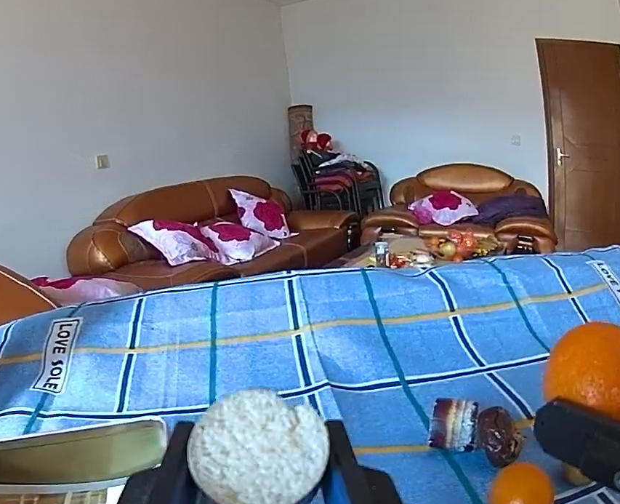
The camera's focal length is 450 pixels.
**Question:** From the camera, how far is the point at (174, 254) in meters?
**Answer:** 2.2

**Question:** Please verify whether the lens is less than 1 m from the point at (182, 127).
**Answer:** no

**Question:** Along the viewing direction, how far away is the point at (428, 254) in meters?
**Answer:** 2.0

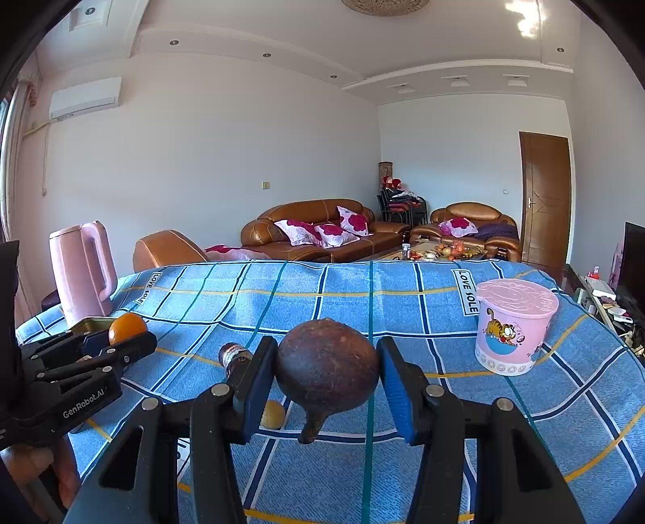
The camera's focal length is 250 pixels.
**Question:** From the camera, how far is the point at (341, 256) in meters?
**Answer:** 2.4

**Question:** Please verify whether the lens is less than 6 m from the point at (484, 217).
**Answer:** yes

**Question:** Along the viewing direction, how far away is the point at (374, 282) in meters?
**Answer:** 0.4

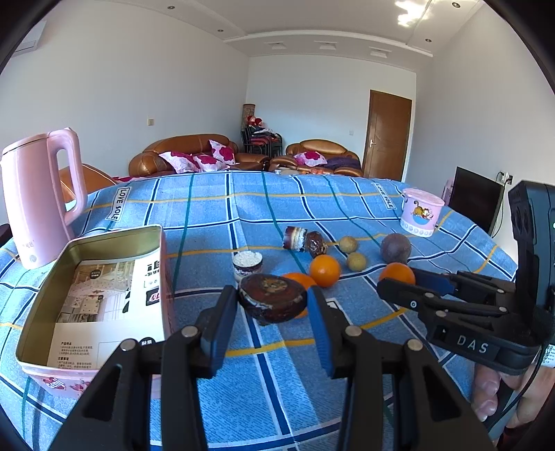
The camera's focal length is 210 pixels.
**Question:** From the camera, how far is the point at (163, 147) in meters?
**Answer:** 2.2

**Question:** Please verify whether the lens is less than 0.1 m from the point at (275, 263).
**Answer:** no

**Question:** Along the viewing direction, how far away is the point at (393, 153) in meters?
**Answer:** 3.5

